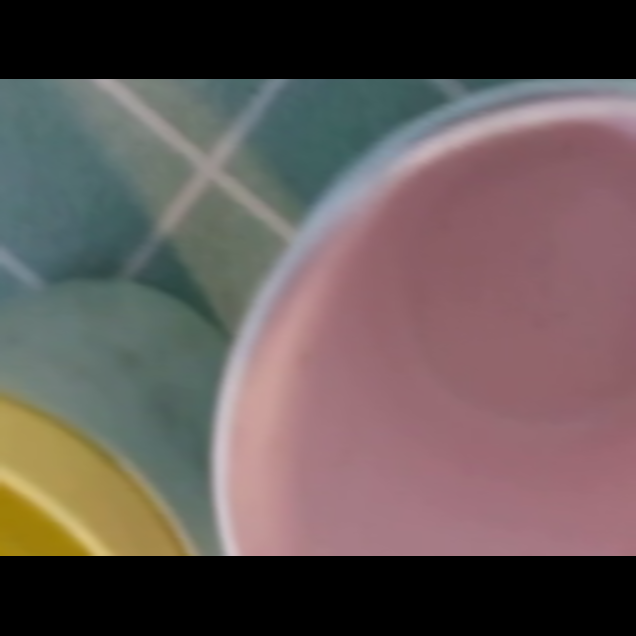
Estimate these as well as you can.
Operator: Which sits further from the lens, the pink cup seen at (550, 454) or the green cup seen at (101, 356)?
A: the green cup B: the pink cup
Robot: B
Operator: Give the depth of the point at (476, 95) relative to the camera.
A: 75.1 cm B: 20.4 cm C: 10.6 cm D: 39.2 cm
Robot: B
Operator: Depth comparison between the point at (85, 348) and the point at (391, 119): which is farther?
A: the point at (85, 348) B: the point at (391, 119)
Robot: B
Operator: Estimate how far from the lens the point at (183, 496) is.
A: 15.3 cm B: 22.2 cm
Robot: A
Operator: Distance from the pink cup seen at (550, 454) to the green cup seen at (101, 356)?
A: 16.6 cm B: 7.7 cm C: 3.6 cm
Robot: B
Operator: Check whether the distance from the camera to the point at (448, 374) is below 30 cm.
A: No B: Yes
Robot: B
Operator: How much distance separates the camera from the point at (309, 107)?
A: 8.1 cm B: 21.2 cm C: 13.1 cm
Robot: B
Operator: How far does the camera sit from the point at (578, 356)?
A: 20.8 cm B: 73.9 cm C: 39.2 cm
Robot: A
